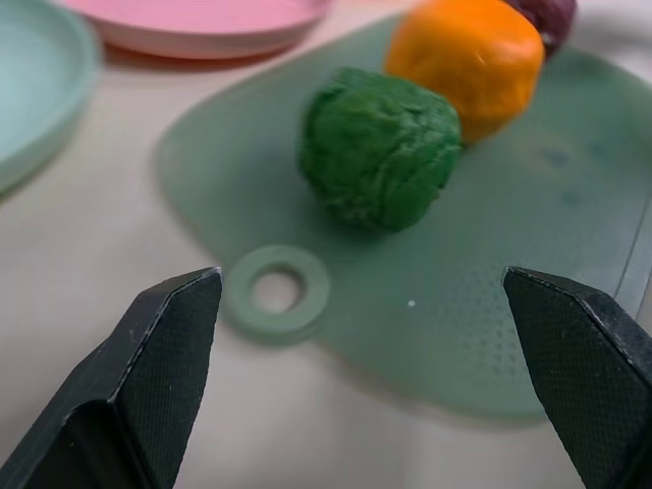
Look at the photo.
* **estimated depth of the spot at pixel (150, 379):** 6.4 cm
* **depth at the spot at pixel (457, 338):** 13.7 cm
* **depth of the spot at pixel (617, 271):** 16.7 cm
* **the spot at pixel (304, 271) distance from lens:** 14.6 cm
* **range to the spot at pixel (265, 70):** 23.6 cm
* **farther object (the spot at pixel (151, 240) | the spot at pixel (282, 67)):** The spot at pixel (282, 67)
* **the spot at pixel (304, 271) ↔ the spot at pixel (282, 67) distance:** 15.2 cm
